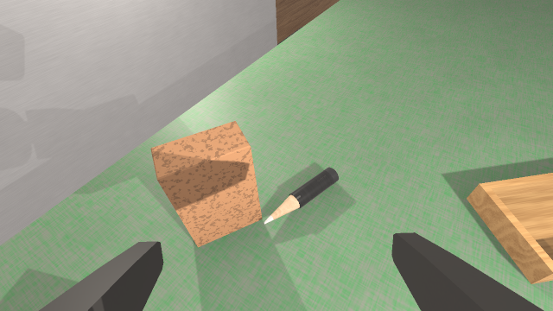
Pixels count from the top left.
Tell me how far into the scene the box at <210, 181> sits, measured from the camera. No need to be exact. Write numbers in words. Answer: one hundred eighty-four millimetres
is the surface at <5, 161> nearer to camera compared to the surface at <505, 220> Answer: no
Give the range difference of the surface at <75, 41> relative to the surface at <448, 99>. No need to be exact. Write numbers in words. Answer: one hundred sixty-one millimetres
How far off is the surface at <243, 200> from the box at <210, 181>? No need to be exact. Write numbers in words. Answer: forty-two millimetres
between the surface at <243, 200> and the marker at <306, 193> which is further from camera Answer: the marker at <306, 193>
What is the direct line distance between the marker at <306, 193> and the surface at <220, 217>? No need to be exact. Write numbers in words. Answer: eighty-two millimetres
